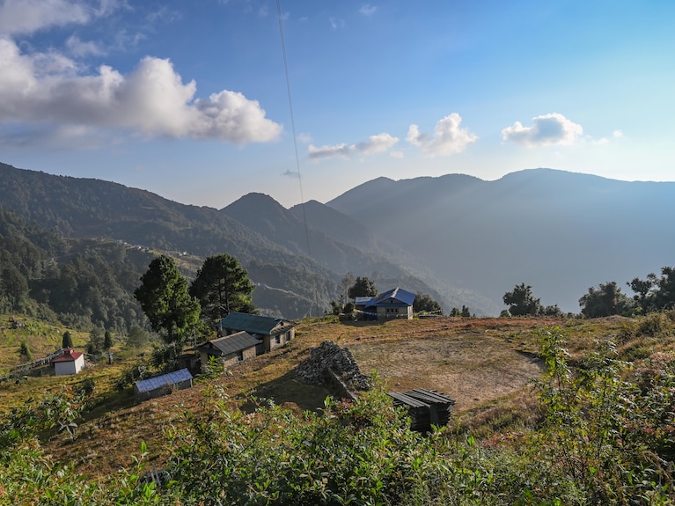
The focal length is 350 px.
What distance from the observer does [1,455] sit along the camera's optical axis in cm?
544

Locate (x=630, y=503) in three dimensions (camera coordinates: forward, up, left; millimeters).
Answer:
(4664, -3221, -3728)

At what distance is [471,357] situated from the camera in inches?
1159

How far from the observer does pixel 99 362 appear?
5828 centimetres

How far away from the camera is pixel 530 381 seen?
592 cm

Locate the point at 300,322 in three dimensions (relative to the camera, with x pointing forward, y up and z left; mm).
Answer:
(54703, -11085, 5914)

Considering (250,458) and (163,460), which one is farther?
(163,460)

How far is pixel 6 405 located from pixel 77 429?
13.0 metres

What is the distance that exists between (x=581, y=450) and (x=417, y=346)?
29.7 m

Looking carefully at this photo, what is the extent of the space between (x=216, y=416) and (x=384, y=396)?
113 inches

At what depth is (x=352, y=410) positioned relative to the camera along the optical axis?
6.22m

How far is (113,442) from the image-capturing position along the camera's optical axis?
56.7 feet

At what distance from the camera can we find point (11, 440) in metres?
5.58

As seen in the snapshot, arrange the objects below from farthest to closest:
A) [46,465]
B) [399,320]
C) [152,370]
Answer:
[399,320] → [152,370] → [46,465]

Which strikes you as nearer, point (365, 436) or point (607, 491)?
point (607, 491)

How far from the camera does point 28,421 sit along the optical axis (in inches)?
219

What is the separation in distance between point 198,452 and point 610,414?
6076 mm

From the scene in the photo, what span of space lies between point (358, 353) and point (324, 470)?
27801 mm

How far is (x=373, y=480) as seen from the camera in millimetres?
4693

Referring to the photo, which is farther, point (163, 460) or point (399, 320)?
point (399, 320)

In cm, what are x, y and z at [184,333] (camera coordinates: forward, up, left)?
(3442, -815, 1539)

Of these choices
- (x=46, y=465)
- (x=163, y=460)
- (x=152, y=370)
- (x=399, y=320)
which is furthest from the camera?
(x=399, y=320)

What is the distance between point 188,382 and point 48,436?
8.90 meters
